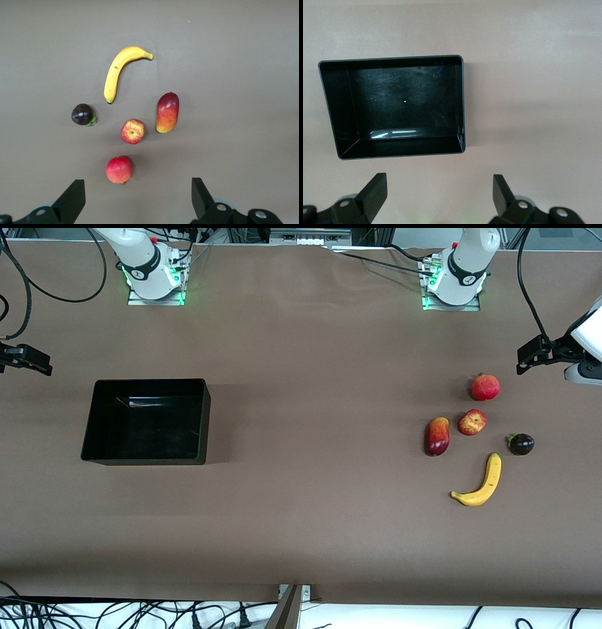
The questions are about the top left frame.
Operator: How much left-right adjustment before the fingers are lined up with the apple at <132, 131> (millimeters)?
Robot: 41 to the left
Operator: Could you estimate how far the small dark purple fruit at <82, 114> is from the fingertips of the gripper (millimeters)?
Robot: 394
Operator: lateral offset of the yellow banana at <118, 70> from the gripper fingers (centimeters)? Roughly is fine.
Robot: 8 to the left
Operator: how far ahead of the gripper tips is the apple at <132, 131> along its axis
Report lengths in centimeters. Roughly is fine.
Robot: 35
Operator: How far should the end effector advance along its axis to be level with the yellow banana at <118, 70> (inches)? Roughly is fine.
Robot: 14
